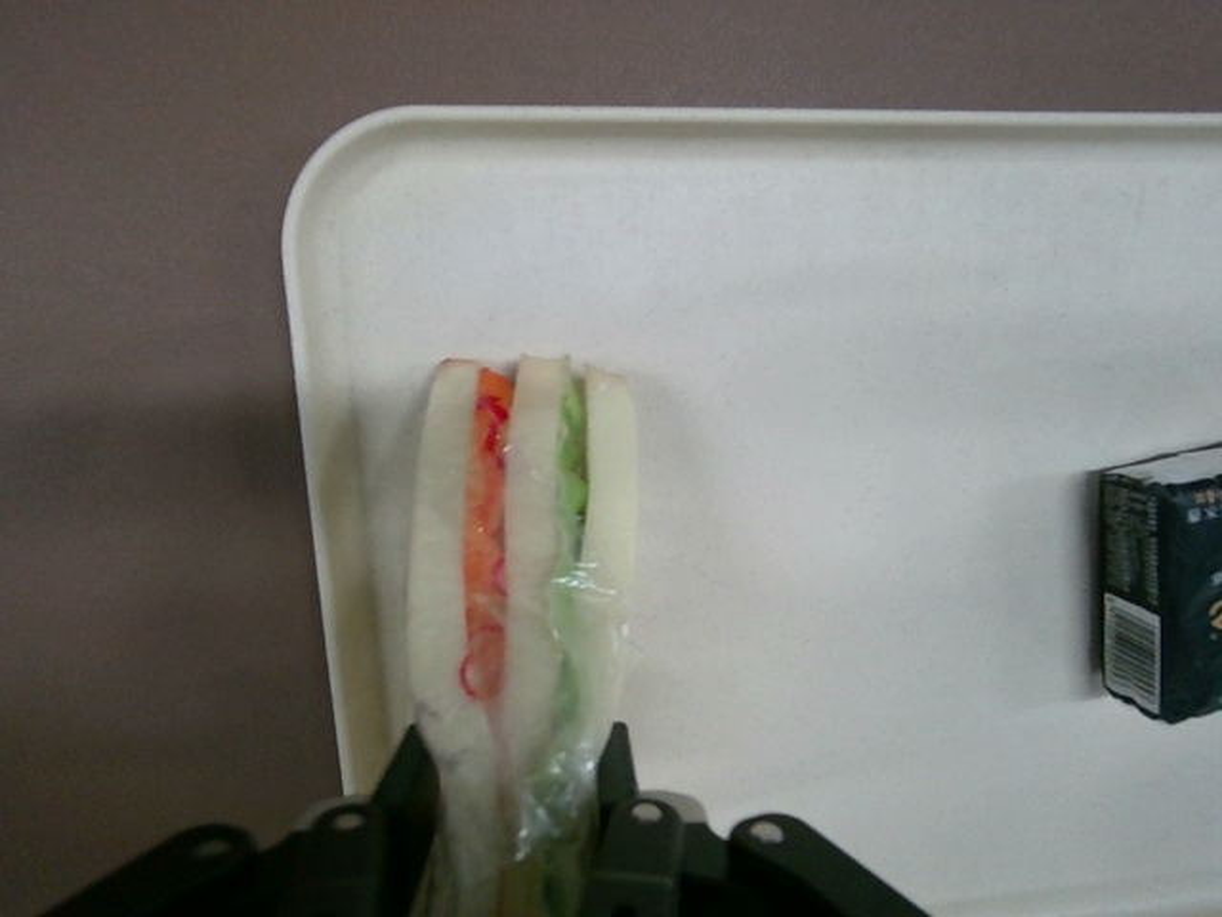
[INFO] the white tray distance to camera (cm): 21.0
